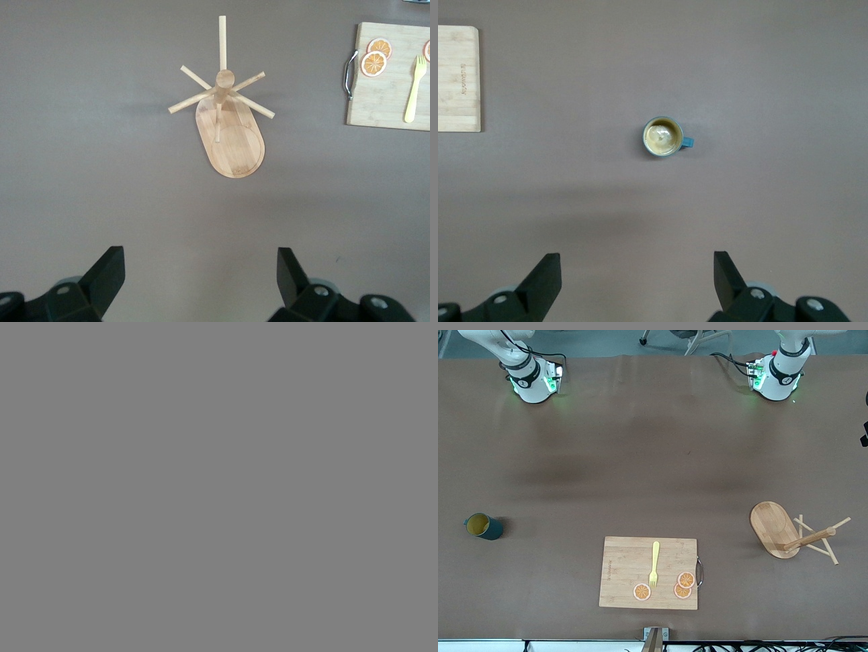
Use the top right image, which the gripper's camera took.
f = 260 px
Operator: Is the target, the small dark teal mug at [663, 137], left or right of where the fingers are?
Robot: right
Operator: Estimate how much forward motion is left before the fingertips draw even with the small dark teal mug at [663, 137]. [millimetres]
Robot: 437
